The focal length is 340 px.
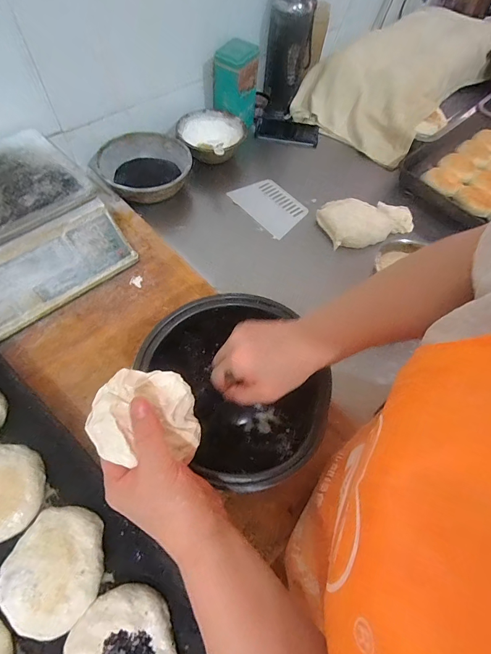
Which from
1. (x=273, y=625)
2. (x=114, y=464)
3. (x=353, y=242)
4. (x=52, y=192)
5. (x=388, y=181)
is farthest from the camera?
(x=388, y=181)

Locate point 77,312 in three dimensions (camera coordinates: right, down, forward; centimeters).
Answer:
(-28.3, -2.5, 58.0)

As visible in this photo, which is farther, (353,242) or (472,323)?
(353,242)

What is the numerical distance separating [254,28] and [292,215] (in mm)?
411

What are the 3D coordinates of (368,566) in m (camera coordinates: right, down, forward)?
(0.072, 0.141, 0.204)

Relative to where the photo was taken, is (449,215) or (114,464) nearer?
(114,464)

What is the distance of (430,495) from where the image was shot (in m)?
0.187

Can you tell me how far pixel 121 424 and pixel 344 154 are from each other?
0.877 metres

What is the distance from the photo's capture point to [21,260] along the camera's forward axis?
1.702 ft

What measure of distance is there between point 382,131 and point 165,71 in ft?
1.749

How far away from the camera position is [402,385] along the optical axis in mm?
277

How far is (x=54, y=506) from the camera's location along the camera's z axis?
428mm

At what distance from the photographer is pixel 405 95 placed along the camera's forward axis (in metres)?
0.856

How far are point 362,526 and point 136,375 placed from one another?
0.220 meters

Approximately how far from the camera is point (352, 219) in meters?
0.732

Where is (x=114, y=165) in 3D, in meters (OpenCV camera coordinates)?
(-0.296, -0.365, 0.772)

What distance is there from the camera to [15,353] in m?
0.533

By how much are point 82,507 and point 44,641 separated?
12.6 centimetres

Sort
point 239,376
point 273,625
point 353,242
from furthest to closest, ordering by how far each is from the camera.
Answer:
point 353,242
point 239,376
point 273,625

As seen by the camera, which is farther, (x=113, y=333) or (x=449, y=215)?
(x=449, y=215)

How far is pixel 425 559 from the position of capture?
17.7 cm

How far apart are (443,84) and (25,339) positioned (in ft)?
3.821

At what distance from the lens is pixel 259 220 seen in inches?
29.69
